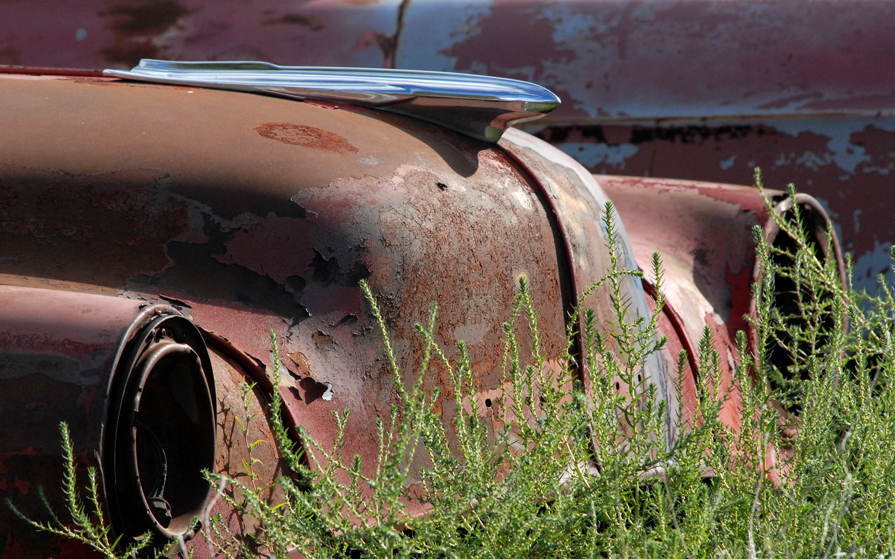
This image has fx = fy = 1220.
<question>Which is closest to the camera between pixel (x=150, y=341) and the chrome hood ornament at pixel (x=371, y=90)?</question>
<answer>pixel (x=150, y=341)</answer>
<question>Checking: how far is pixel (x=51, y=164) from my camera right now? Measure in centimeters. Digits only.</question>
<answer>90.8</answer>
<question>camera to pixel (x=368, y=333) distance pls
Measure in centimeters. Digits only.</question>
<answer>88.5</answer>
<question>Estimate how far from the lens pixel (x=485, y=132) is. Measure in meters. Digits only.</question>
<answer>1.027</answer>
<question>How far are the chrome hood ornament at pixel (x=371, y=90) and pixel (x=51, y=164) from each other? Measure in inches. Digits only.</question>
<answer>10.8</answer>
